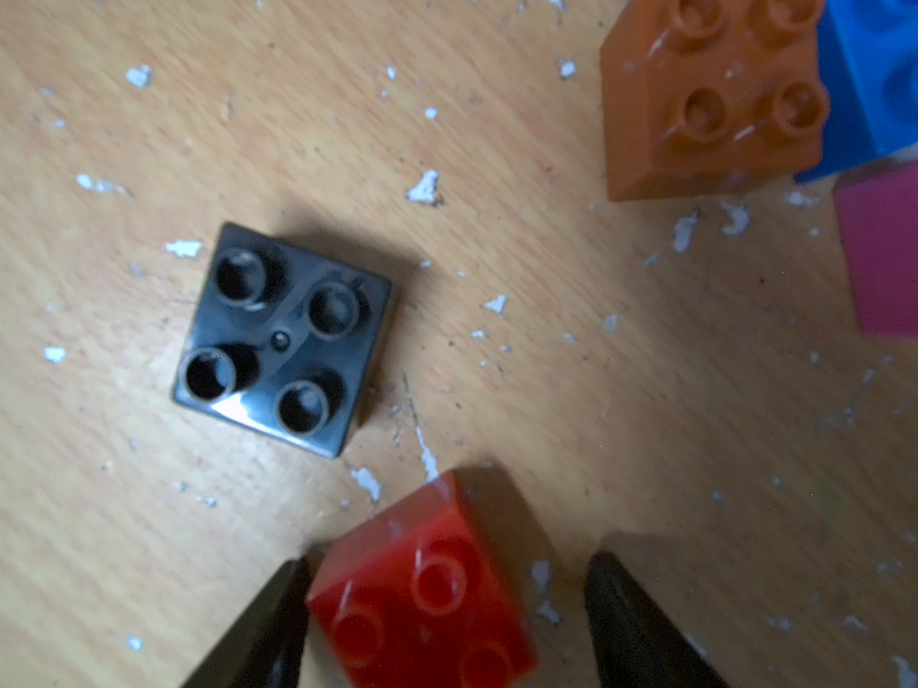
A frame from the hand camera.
(1) For moving the loose black brick at [282, 338] to the orange brick at [712, 83], state the direction in the image: up or down.
Solution: Up
(2) Which way, left or right, should the red square brick at [424, 614] be dragged across the image to reach the orange brick at [712, 83]?
Solution: Right
(3) Direction to move the loose black brick at [282, 338] so it's aligned with the gripper (right/left, image frame)?
Solution: Right
(4) If you start at the red square brick at [424, 614] and move toward the orange brick at [712, 83] in the picture, do you go down or up?
Solution: Up
